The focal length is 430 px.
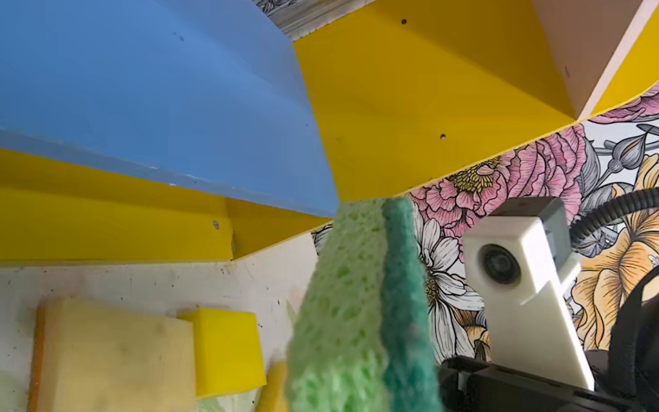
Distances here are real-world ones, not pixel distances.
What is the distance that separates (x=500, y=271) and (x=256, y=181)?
190 mm

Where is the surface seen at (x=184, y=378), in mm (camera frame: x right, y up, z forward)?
(-113, -130, 370)

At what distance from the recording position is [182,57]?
0.29 metres

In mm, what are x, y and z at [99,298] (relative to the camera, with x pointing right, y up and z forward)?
(-167, -66, 357)

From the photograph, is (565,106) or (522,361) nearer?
(522,361)

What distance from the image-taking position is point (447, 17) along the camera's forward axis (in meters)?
0.45

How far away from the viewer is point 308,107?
485 millimetres

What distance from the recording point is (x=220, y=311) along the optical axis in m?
0.43

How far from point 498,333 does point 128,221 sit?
0.31 meters

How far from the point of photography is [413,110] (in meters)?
0.46

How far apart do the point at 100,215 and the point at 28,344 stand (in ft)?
0.33

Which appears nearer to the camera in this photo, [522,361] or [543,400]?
[543,400]

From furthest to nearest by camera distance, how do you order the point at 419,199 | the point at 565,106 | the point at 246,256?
the point at 419,199 → the point at 246,256 → the point at 565,106

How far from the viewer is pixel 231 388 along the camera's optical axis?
41.2cm

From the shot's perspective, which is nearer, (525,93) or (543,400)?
(543,400)

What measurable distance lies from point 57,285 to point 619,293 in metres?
0.74

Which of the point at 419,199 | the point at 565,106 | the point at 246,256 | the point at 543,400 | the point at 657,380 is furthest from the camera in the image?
the point at 419,199

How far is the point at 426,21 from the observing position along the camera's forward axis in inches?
18.09

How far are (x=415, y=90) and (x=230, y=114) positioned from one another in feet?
0.71

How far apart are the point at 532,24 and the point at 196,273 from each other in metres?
0.41

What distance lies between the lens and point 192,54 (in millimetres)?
302

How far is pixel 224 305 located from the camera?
48.4 centimetres

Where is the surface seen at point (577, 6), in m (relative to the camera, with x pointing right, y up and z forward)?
(0.182, 0.137, 0.297)
